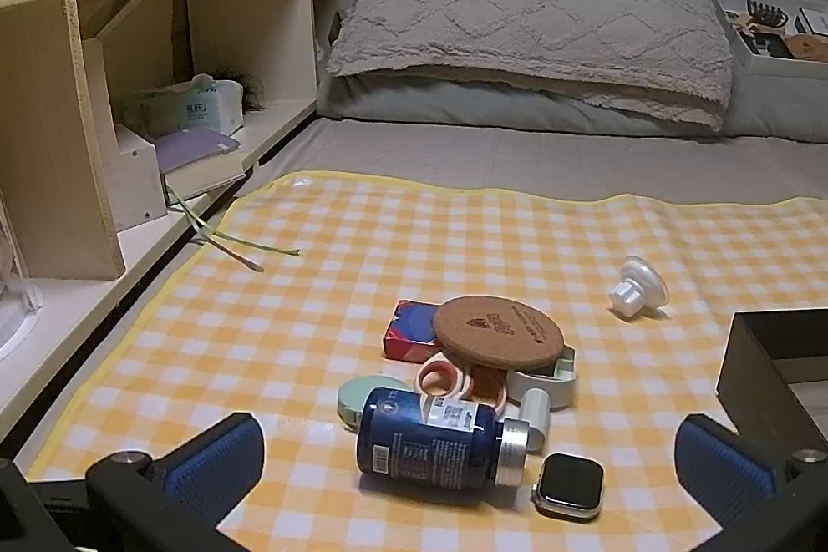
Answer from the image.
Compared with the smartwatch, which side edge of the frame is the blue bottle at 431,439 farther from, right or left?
right
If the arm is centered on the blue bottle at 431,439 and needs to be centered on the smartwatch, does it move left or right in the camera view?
right
